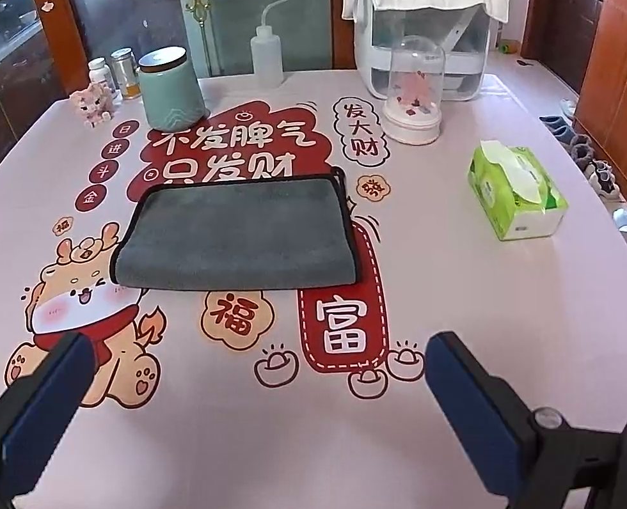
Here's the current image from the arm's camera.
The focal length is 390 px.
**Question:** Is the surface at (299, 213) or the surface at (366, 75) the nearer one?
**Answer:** The surface at (299, 213), I think.

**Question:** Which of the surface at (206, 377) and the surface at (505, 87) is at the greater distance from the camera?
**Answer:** The surface at (505, 87) is the farther one.

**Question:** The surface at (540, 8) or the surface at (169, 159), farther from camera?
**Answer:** The surface at (540, 8) is deeper.

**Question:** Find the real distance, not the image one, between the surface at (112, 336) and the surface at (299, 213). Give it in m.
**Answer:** About 0.281 m.

